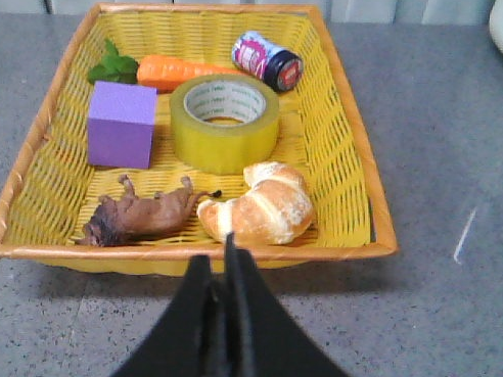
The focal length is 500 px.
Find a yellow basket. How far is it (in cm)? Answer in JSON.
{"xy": [48, 198], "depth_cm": 42.0}
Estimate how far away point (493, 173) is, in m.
0.503
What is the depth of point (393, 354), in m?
0.357
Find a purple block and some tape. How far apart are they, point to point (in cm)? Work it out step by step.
Purple block: pixel (121, 109), depth: about 46.4 cm
Tape: pixel (217, 147), depth: about 46.4 cm
Difference in the image plane: about 9.5 cm
Depth difference = 46.4 - 46.4 = 0.0 cm
Distance = sqrt(difference in the image plane^2 + depth difference^2) = sqrt(9.5^2 + 0.0^2) = 9.5 cm
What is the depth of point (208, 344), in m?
0.076
